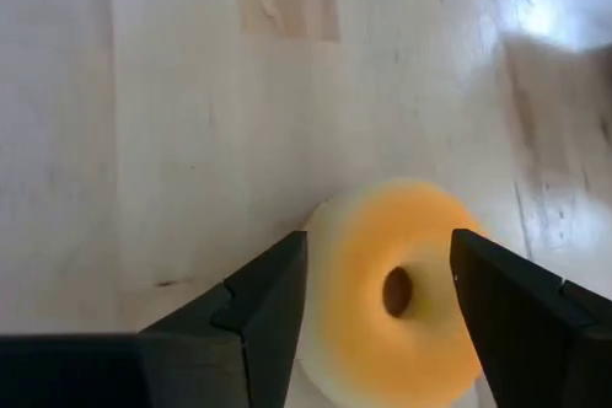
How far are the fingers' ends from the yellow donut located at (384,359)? Approximately 3.8 centimeters.
